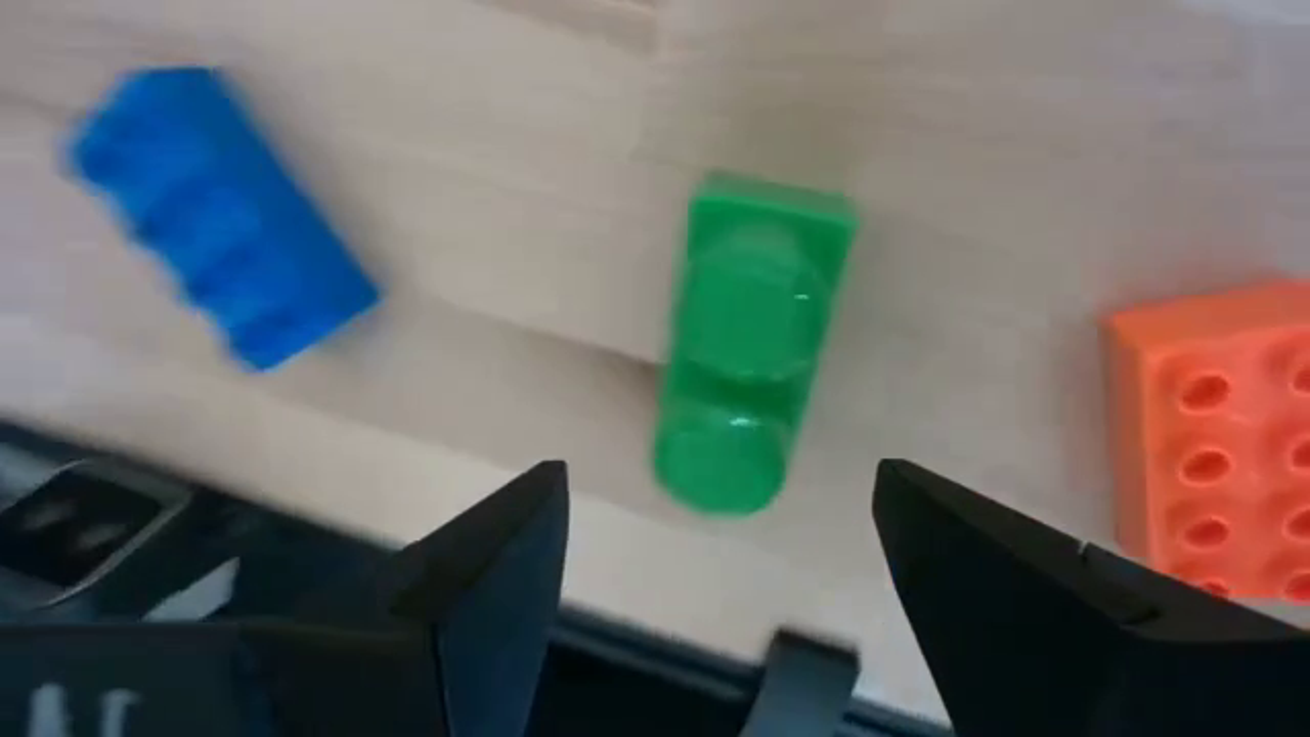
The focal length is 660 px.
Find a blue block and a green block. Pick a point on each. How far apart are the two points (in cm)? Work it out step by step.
Blue block: at (170, 152), depth ≈ 15.0 cm
Green block: at (770, 232), depth ≈ 12.6 cm
Difference in the image plane ≈ 13.5 cm
Depth difference = 15.0 - 12.6 = 2.4 cm
Straight-line distance = sqrt(difference in the image plane^2 + depth difference^2) = sqrt(13.5^2 + 2.4^2) = 13.7 cm
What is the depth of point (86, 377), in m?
0.230
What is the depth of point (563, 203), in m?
0.157
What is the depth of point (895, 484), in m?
0.098
